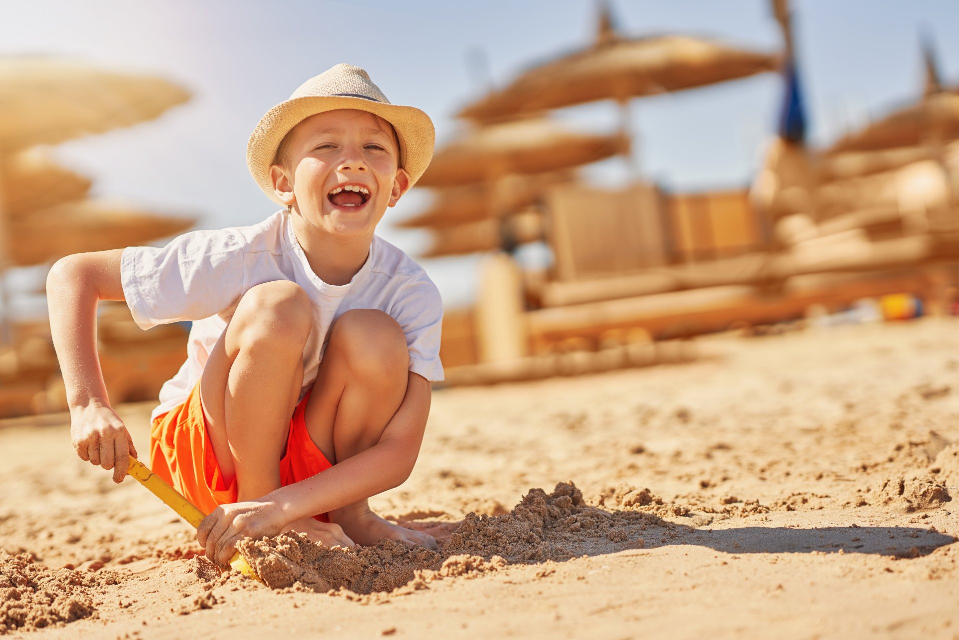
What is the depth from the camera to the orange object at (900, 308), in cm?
627.3
